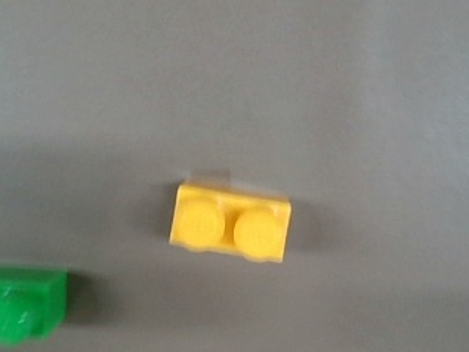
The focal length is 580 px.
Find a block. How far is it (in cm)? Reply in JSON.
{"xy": [221, 219], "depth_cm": 30.1}
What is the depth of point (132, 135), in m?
0.345
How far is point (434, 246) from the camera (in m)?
0.349
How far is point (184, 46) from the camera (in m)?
0.340
